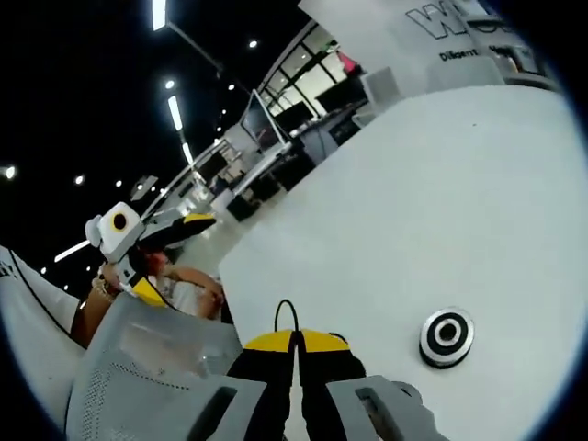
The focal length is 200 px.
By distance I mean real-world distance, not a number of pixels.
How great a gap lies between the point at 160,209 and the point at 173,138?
2371 millimetres

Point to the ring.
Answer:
(284, 314)

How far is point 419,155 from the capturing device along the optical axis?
293 millimetres

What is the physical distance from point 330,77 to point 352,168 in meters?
3.520

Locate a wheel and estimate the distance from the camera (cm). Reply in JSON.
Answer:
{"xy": [446, 335], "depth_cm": 8.7}

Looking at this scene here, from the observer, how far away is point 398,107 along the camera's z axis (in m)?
0.677

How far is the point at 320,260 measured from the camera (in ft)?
0.868

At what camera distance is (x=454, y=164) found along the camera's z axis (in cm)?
21.4

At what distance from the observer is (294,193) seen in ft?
1.823

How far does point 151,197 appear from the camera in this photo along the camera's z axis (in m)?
4.506

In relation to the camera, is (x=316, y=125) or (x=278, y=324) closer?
(x=278, y=324)

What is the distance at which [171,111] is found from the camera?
2151 mm

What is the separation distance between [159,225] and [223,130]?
5.756 meters

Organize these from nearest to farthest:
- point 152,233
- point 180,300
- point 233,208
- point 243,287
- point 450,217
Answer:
1. point 450,217
2. point 152,233
3. point 243,287
4. point 180,300
5. point 233,208

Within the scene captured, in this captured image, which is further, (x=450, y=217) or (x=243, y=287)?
(x=243, y=287)

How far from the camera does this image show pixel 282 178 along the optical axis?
9.308 feet

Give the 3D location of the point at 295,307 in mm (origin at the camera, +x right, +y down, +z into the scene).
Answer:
(-1, 89, 226)

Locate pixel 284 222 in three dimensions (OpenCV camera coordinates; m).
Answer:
(-0.027, -0.027, 0.440)

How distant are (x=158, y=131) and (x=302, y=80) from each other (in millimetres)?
3063
